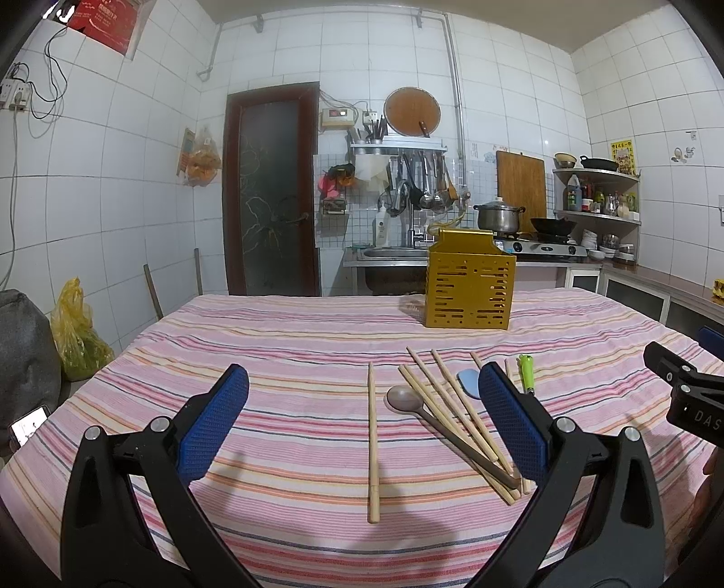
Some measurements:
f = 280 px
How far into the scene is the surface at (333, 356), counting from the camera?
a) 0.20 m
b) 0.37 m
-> b)
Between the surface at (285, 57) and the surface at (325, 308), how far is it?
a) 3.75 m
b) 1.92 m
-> b)
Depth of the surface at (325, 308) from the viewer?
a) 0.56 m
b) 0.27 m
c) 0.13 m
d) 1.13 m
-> a)
